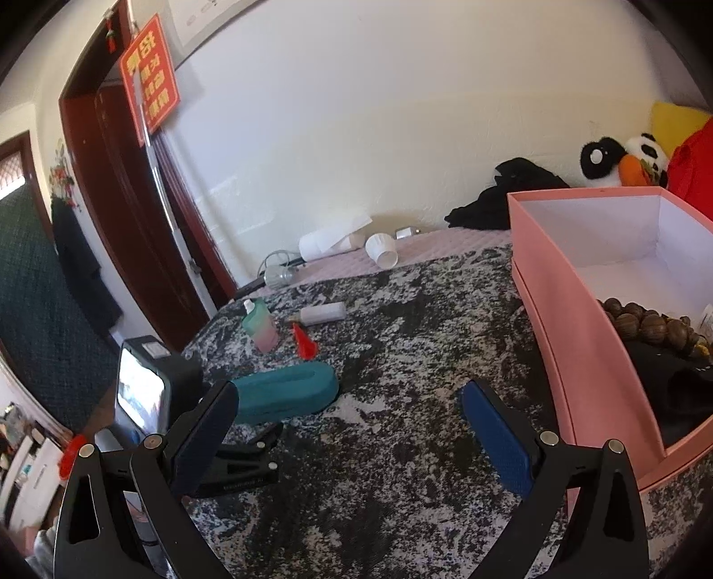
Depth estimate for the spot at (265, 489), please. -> 209 millimetres
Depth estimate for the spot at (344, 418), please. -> 264 millimetres
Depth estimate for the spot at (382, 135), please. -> 586 millimetres
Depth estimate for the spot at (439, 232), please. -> 580 millimetres
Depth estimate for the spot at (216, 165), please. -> 732 millimetres
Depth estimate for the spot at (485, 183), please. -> 580 millimetres
